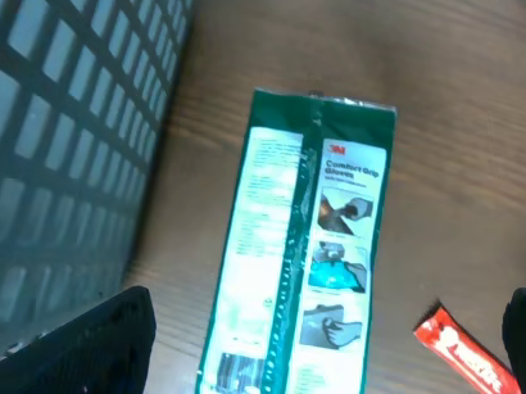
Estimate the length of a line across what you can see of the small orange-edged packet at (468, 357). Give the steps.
Real size ≈ 3.0 cm
Edges: (457, 370), (480, 345)
Size in pixels = √((480 − 457)² + (370 − 345)²) = 34 px
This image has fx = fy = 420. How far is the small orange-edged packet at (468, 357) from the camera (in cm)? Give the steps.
Distance from the camera = focal length × real size ÷ size in pixels = 420 × 3.0 ÷ 34 = 37.1 cm
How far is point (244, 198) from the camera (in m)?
0.372
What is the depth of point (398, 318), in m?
0.364
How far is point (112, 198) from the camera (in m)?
0.272
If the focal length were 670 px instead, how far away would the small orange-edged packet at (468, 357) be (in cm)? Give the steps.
Distance from the camera = focal length × real size ÷ size in pixels = 670 × 3.0 ÷ 34 = 59.1 cm
